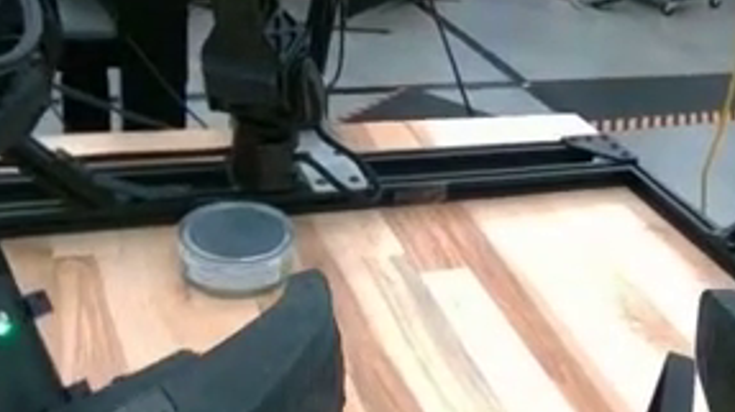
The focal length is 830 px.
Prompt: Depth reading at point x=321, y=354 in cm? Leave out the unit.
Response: 9.1

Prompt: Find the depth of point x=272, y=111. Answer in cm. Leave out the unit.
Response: 68.9

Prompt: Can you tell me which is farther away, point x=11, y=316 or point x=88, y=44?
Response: point x=88, y=44

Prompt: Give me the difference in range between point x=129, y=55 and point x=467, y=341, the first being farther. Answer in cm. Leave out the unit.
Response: 35.3

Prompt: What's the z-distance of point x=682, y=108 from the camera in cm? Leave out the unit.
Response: 345.3

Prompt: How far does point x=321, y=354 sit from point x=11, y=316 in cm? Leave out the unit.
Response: 27.9

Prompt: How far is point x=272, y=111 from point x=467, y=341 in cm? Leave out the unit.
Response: 24.8

